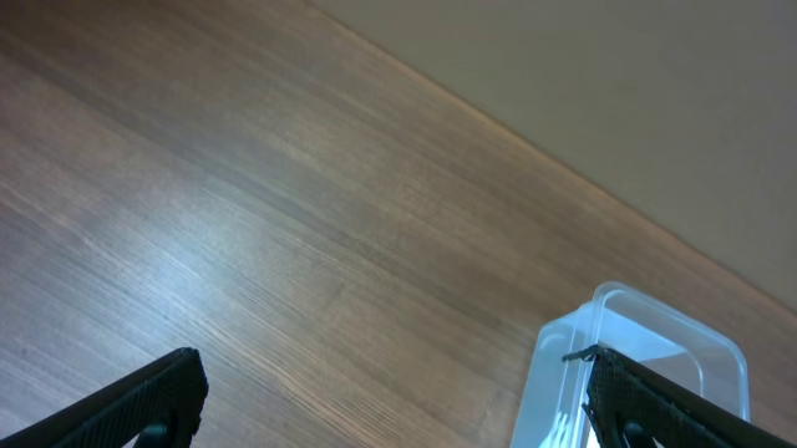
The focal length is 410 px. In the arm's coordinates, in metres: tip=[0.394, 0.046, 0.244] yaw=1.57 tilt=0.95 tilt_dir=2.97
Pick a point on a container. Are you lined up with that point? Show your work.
Container: pixel (627, 322)
Where the gripper would land if lowered vertically: (318, 412)
Error right in the image ≈ 0.249 m
Error up in the image ≈ 0.071 m
Image right, in the arm's axes = (cos(yaw), sin(yaw)) = (cos(1.57), sin(1.57)) = (0.001, 1.000)
Image up, in the arm's axes = (-sin(yaw), cos(yaw)) = (-1.000, 0.001)
Move = error right × image right + error up × image up = 0.249 × (0.001, 1.000) + 0.071 × (-1.000, 0.001) = (-0.071, 0.249) m
Target = tip + move = (0.394, 0.046) + (-0.071, 0.249) = (0.323, 0.295) m
Distance to move = √((-0.071)² + 0.249²) = 0.259 m
Lined up (within 0.02 m)? 0.259 ≥ 0.02, so no
